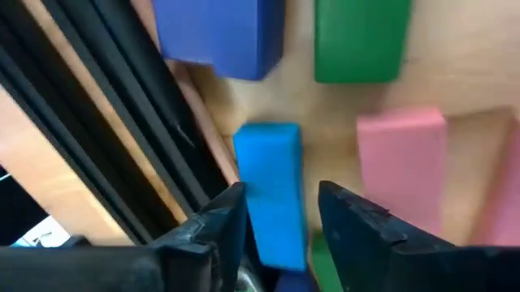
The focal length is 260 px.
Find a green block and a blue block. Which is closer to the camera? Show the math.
Green block: pixel (360, 39), depth ≈ 7.1 cm
Blue block: pixel (268, 142), depth ≈ 9.5 cm
Comparison: 7.1 < 9.5
Closer to the camera: green block
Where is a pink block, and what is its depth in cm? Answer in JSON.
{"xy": [403, 134], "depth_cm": 7.9}
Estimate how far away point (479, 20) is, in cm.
6.7
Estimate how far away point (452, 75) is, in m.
0.075
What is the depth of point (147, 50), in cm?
9.4
